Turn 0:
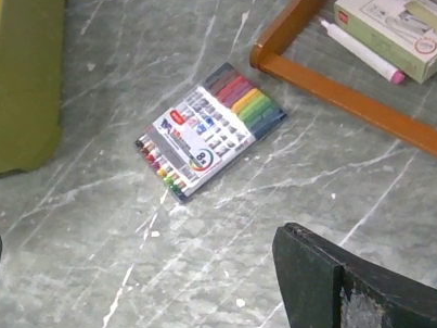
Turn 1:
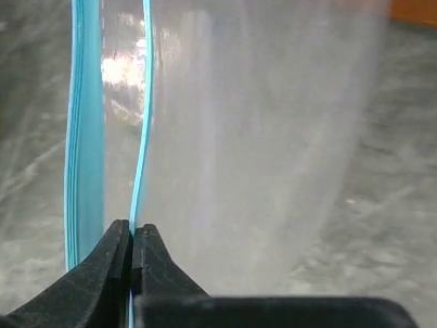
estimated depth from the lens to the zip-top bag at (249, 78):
44cm
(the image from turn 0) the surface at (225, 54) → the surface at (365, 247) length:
27cm
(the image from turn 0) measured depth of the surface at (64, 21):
66cm
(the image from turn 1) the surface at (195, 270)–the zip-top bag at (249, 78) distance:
18cm
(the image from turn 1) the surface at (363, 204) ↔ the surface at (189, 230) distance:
15cm
